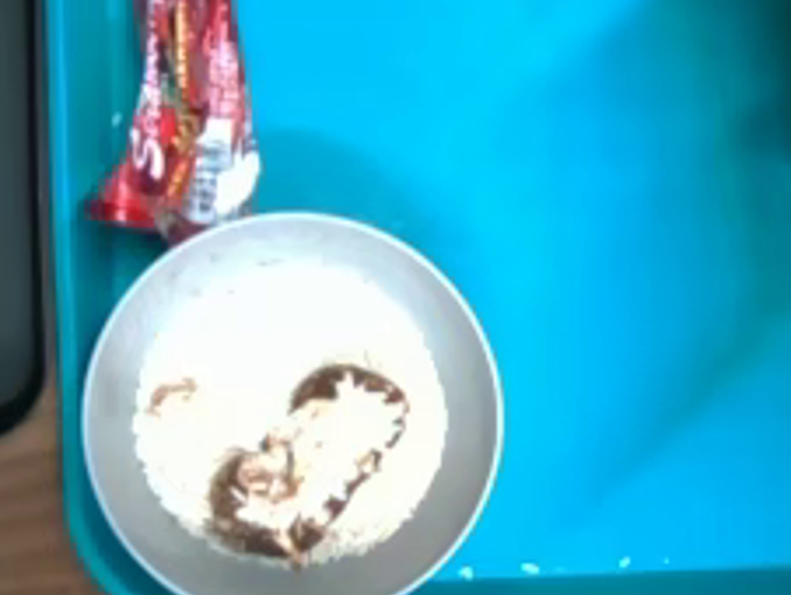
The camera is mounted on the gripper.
| estimated width of the white bowl at pixel (x=253, y=593) | 123mm |
| camera-to-white bowl at pixel (x=253, y=593) distance | 352mm |
| 3D dist the red snack wrapper at pixel (x=183, y=180) to the white bowl at pixel (x=253, y=593) | 126mm |
